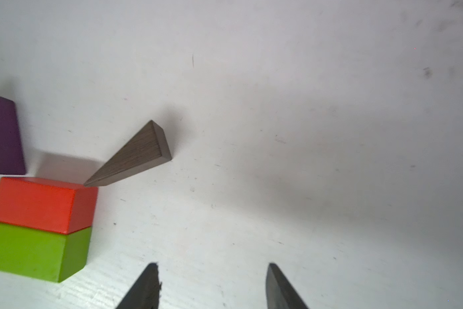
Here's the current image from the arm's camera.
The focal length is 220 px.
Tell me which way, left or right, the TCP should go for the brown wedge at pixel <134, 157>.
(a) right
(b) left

(b) left

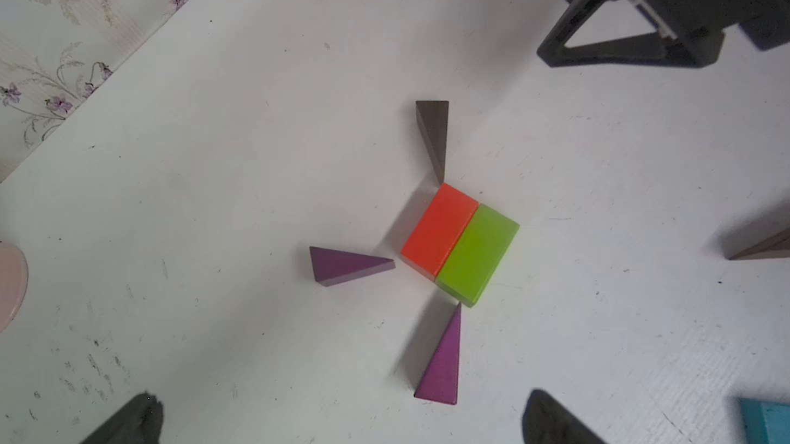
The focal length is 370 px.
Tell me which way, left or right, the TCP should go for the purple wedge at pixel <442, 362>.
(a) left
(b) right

(b) right

